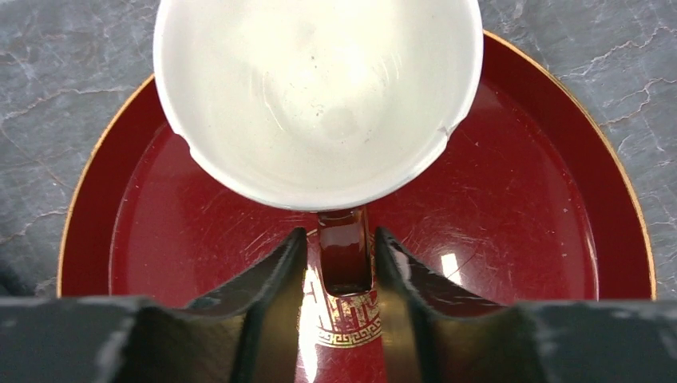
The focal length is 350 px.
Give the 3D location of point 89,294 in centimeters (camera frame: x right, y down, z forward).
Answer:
(-14.5, 5.8, 19.4)

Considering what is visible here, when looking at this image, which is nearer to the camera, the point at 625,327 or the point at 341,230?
the point at 625,327

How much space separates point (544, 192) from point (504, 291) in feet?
0.190

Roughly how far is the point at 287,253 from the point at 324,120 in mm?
59

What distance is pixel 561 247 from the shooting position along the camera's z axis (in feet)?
0.606

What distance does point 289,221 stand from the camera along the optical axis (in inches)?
7.82

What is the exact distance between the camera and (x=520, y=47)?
0.190 metres

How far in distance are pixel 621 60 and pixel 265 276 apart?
218mm

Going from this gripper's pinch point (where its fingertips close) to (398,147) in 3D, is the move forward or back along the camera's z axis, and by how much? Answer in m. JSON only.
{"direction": "back", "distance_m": 0.029}

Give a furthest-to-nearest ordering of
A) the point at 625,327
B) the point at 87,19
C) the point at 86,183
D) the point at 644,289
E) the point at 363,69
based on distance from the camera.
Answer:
the point at 87,19 → the point at 86,183 → the point at 644,289 → the point at 363,69 → the point at 625,327

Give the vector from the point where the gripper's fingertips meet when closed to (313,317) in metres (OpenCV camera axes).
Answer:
(-0.015, 0.052, 0.046)

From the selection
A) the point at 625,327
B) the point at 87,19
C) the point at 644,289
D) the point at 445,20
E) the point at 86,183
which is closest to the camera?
the point at 625,327

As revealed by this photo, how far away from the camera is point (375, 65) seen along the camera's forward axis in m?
0.136

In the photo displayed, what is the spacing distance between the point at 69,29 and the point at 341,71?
7.54 inches

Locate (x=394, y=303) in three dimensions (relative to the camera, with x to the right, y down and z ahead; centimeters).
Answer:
(1.3, 2.8, 8.7)

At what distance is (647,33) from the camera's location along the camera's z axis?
0.607 feet

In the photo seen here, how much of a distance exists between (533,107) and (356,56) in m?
0.104

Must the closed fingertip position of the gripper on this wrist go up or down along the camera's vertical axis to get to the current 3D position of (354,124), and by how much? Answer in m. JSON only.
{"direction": "up", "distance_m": 0.046}

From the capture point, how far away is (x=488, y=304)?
0.247 feet

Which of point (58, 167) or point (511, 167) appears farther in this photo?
point (58, 167)

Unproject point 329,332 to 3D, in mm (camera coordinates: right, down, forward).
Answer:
(-8, 79, 195)

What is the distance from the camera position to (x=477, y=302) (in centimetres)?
7.3

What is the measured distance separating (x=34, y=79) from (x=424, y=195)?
0.250 meters

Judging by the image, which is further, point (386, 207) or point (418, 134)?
point (386, 207)

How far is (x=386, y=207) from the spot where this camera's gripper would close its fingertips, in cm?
5.2

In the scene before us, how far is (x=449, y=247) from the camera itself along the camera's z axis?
19.0 centimetres

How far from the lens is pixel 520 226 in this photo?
0.614 feet
